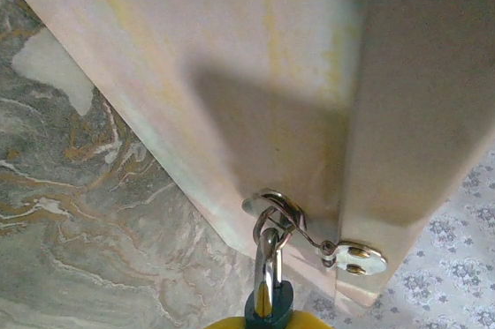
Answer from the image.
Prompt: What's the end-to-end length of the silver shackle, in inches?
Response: approx. 0.9 in

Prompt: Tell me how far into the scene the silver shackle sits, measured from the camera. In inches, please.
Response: approx. 3.4 in

